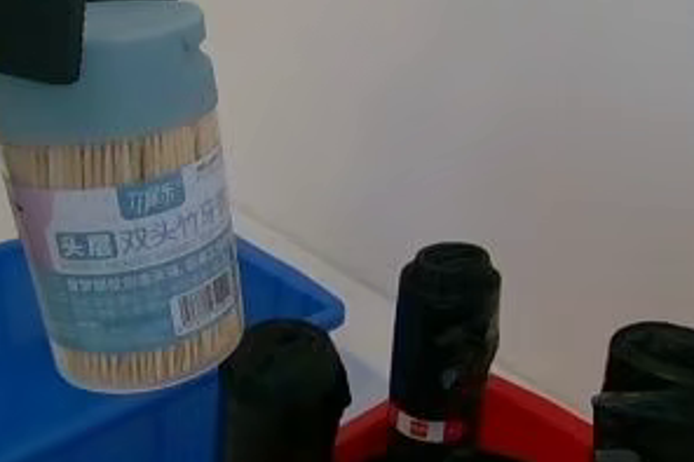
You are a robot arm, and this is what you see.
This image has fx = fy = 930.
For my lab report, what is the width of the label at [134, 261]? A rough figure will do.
Maybe 4 centimetres.
